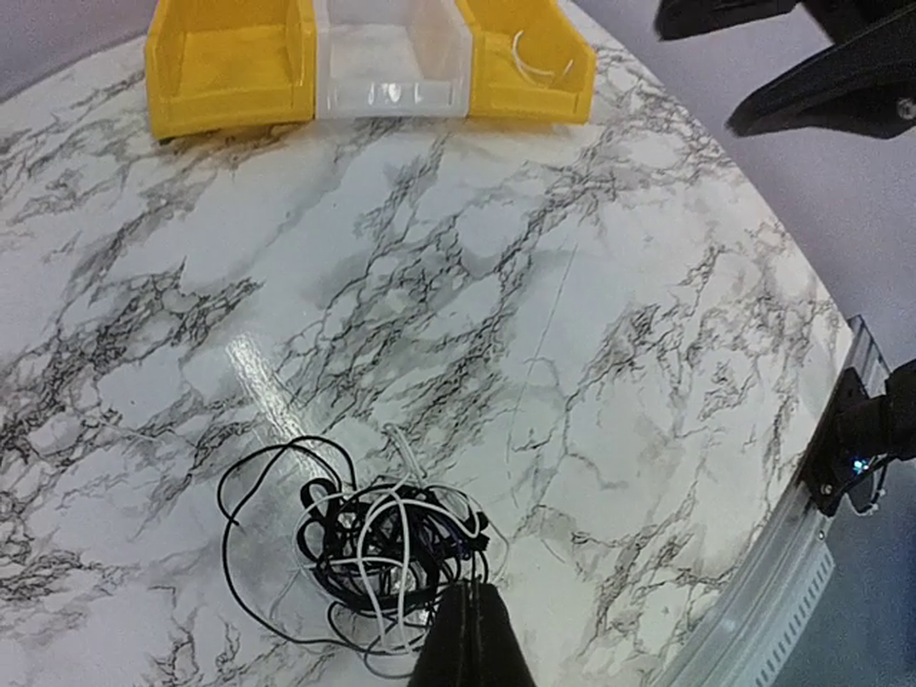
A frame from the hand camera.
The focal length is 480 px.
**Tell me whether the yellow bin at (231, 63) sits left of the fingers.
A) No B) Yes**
B)

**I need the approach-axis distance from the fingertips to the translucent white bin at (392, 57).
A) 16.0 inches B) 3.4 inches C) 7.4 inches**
A)

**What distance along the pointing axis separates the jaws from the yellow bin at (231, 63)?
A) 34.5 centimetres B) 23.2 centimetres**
A)

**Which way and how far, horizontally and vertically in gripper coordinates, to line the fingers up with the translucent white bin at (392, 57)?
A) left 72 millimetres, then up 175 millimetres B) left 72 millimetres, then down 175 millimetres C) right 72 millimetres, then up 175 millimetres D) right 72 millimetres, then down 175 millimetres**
A)

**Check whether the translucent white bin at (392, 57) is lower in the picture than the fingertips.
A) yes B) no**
B)

